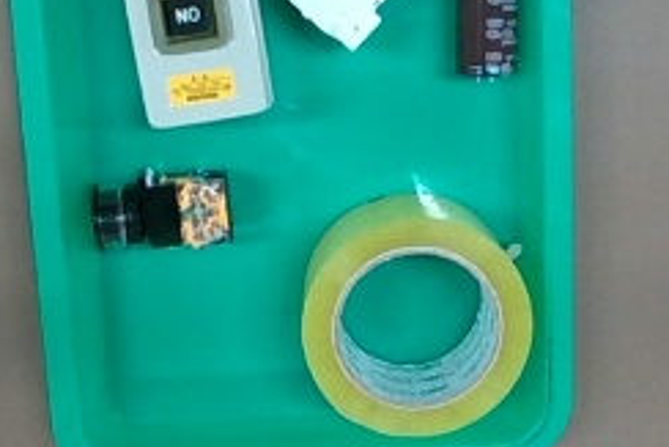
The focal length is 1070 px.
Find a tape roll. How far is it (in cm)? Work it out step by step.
Location: (426, 399)
Edge pixels: (416, 196), (416, 434)
Size in the image = 434 - 196 = 238 px
Physical size ≈ 11.6 cm
Distance from the camera = focal length · physical size / size in the image = 1070 · 11.6 / 238 = 52.2 cm
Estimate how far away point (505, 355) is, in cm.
51.1
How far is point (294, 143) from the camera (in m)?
0.539
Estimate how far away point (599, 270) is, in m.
0.555
